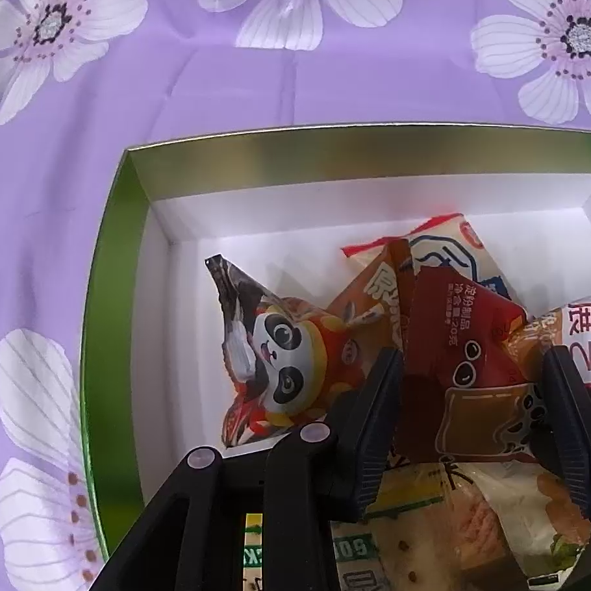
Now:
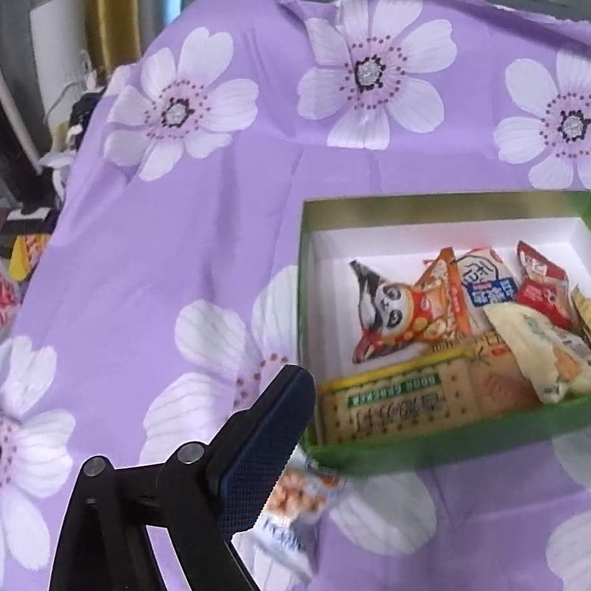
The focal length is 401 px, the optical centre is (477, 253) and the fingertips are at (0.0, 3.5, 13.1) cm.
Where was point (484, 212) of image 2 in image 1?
[454, 157]
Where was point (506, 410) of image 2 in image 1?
[500, 579]
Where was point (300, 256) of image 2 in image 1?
[99, 254]
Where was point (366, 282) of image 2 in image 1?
[238, 303]
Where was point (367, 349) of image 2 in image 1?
[242, 430]
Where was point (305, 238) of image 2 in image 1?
[133, 213]
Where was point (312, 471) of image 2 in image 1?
out of view
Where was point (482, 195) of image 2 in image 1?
[453, 129]
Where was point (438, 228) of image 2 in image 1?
[378, 185]
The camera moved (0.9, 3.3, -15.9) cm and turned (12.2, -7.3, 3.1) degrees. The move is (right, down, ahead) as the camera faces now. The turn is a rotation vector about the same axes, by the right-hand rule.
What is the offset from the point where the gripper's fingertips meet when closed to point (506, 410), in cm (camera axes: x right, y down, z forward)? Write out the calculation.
Match in image 1: (500, 579)
Lens distortion: too large to triangulate
Depth by eye ≈ 24.2 cm
Right of the camera ≈ 1.9 cm
Down from the camera ≈ 10.1 cm
From the fingertips = (right, down, depth) - fingertips = (1.9, 10.1, 24.2) - (0.0, 3.5, 13.1) = (1.9, 6.6, 11.1) cm
Between the fingers? no
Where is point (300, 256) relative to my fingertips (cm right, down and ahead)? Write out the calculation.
Match in image 1: (99, 254)
Lens distortion: too large to triangulate
Depth by eye ≈ 25.3 cm
Right of the camera ≈ -12.0 cm
Down from the camera ≈ 0.3 cm
From the fingertips = (right, down, depth) - fingertips = (-12.0, 0.3, 25.3) - (0.0, 3.5, 13.1) = (-12.0, -3.2, 12.2) cm
Between the fingers? no
